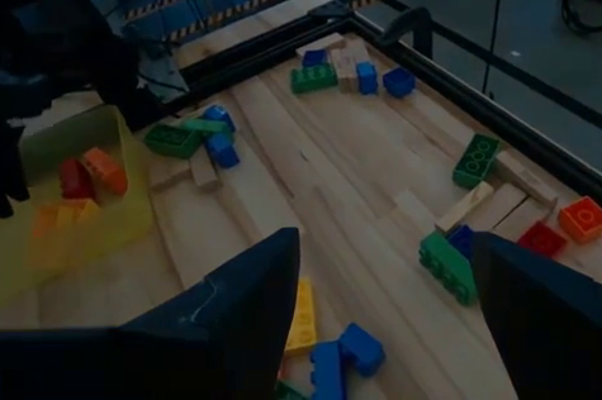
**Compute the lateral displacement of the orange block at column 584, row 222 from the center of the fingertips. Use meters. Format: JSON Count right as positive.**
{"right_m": 0.205}

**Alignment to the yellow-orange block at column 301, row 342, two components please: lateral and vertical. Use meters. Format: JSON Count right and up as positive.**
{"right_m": -0.053, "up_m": -0.196}

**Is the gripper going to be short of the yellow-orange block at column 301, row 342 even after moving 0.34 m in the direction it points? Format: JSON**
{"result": false}

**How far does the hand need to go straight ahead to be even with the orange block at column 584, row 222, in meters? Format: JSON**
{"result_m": 0.246}

